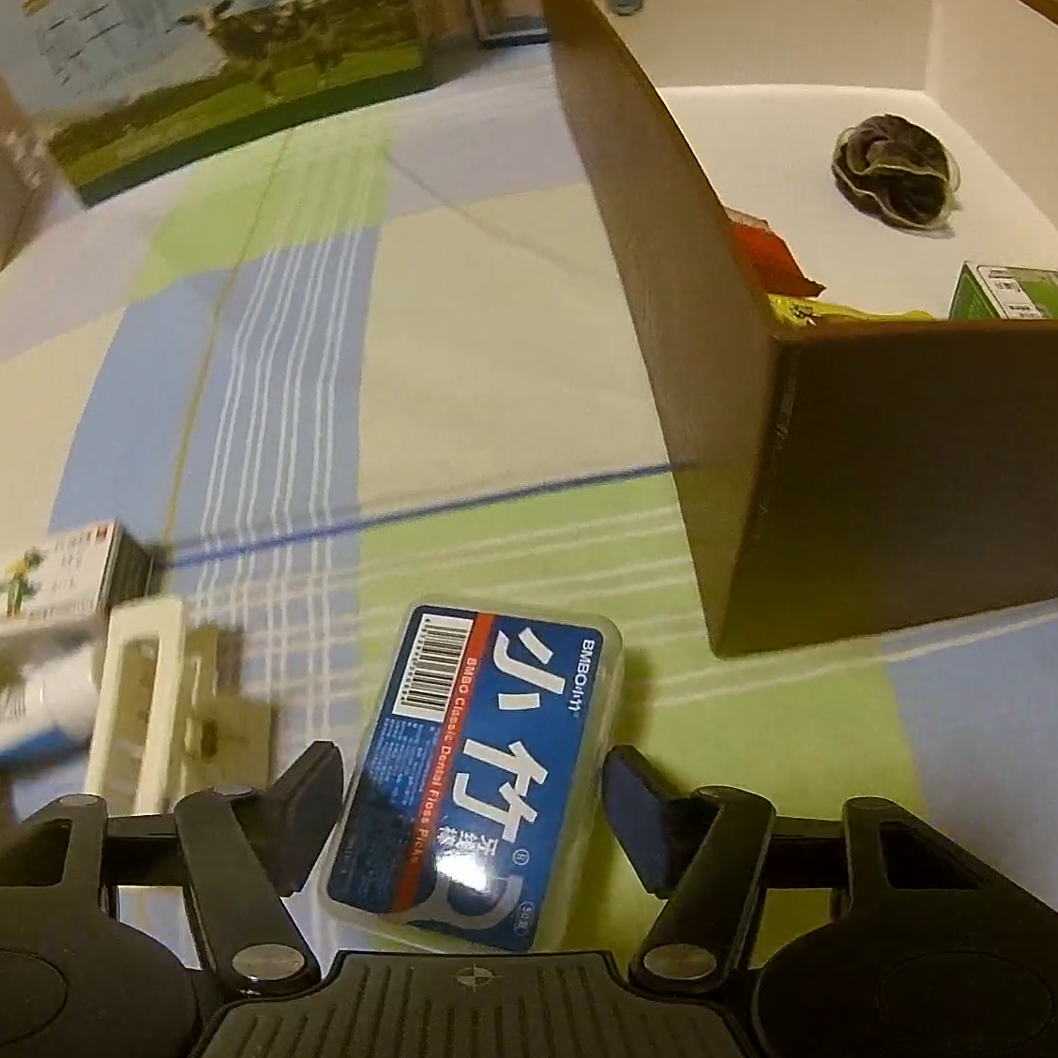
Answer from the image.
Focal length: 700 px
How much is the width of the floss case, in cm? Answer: 4.5
